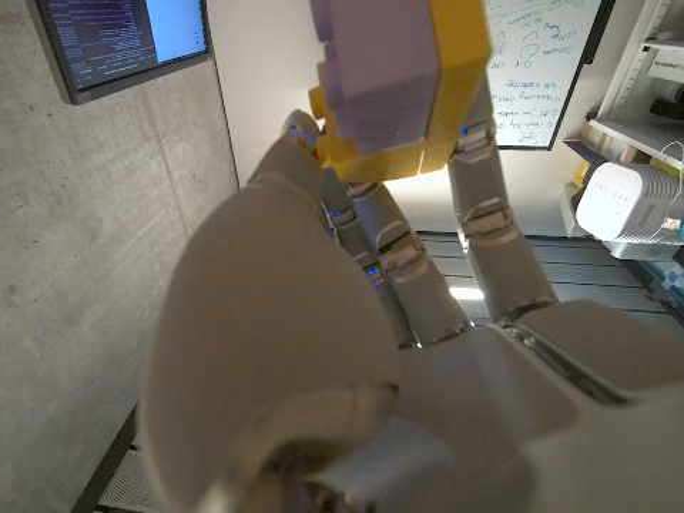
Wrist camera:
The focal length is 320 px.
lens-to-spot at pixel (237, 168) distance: 7.6 feet
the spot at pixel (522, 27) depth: 5.2 feet
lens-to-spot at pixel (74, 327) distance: 3.4 feet
